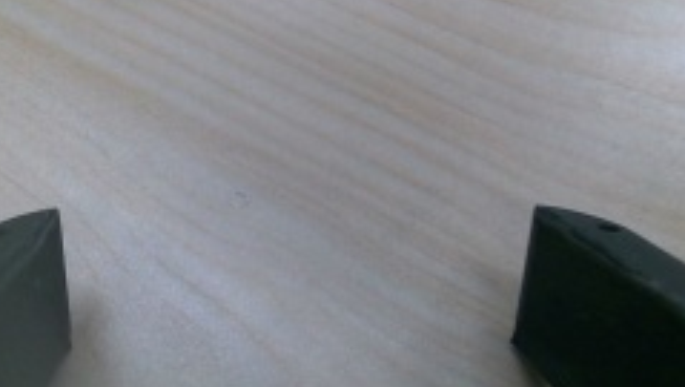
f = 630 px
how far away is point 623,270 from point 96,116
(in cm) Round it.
9
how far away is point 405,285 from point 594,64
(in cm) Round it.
7
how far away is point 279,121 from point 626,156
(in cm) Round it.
7
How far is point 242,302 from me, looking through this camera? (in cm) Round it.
10
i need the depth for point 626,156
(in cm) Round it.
13
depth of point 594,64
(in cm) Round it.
14
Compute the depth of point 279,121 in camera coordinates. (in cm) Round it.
12
